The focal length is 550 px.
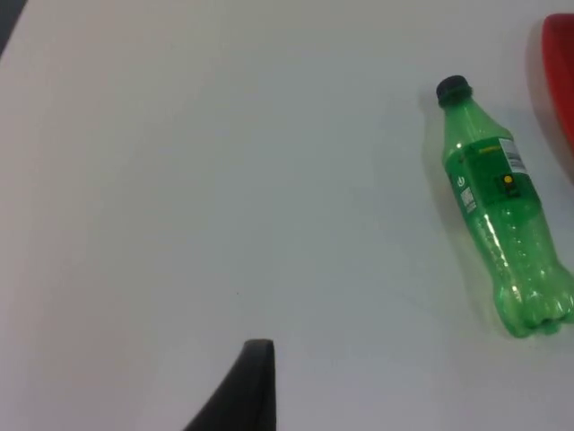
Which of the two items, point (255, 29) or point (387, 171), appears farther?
point (255, 29)

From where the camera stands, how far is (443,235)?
1.554ft

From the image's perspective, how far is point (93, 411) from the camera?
389 millimetres

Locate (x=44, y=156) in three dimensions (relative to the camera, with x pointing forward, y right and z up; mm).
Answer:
(486, -216, 60)

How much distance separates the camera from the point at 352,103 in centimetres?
53.8

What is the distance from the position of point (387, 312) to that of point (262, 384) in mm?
355

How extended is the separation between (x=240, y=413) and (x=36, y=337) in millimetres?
376

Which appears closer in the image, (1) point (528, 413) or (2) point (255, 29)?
(1) point (528, 413)

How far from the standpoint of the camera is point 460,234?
475 mm

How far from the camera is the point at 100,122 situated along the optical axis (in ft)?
1.665

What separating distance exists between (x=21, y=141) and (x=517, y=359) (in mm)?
454

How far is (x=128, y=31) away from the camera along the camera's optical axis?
0.563 meters

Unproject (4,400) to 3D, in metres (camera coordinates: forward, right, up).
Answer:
(0.389, -0.201, -0.123)

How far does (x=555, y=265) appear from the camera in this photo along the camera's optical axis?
0.415 m

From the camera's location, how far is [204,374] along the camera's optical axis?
0.406m

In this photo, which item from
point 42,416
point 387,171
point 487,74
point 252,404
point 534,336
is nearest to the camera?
point 252,404

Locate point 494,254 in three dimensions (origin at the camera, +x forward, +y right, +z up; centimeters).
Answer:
(42.5, 15.7, -2.2)

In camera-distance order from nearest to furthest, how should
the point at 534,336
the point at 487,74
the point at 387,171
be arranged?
the point at 534,336 → the point at 387,171 → the point at 487,74

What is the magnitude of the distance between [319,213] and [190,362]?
16.4cm

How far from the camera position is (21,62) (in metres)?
0.536

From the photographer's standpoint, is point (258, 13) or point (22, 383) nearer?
point (22, 383)

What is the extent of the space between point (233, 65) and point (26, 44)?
204 millimetres

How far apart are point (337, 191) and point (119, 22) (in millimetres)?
291
